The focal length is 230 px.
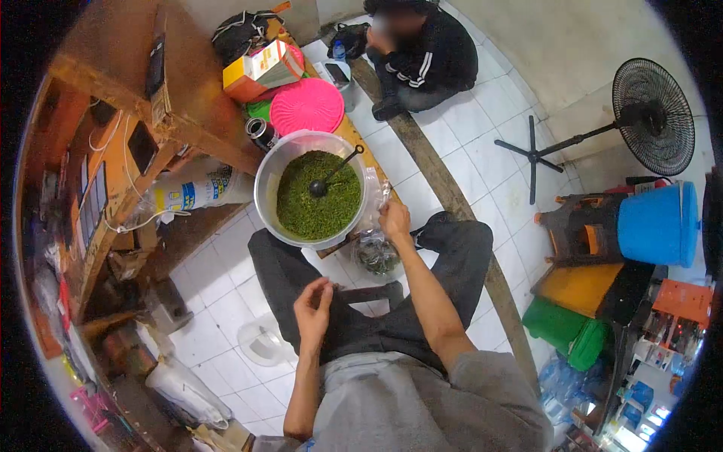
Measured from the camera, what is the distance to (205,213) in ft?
3.425

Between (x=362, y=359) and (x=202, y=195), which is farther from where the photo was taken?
(x=202, y=195)

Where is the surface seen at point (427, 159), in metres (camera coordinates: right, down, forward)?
(0.313, -0.346, 1.163)

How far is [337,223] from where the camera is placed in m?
0.543

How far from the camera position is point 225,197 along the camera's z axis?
742mm

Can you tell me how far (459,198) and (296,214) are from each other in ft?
3.016

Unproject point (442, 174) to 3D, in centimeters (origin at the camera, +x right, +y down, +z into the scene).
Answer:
(39.1, -26.5, 116.6)

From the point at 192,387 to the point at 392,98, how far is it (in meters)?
2.272

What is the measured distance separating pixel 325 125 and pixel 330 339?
24.03 inches

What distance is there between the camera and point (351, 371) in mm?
418

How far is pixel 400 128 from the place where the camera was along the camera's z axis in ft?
3.813

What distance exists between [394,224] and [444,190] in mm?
686

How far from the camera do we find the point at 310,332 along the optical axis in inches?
15.54

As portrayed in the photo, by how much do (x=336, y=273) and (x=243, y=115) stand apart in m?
0.870

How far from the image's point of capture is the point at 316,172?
571mm

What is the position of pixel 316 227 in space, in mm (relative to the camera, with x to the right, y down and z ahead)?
(-121, 7, 542)

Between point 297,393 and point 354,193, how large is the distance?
468 millimetres

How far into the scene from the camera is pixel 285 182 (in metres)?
0.586

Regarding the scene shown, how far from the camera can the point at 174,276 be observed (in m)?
1.050
